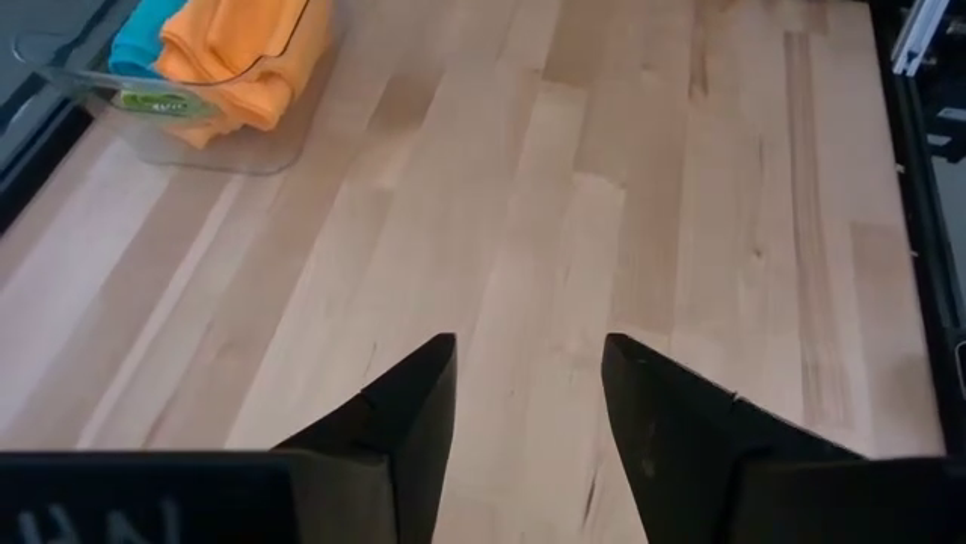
1. In gripper-forward terms, how far away is the orange towel at <246, 46> from the tips?
Looks like 318 mm.
2. right shift needed to reach the teal towel at <136, 47>?
No
3. left/right distance from the fingertips to the orange towel at <246, 46>
198 mm left, roughly.
4. Compute the distance along the gripper's forward axis from the finger tips to the teal towel at <136, 47>.
303 mm ahead.
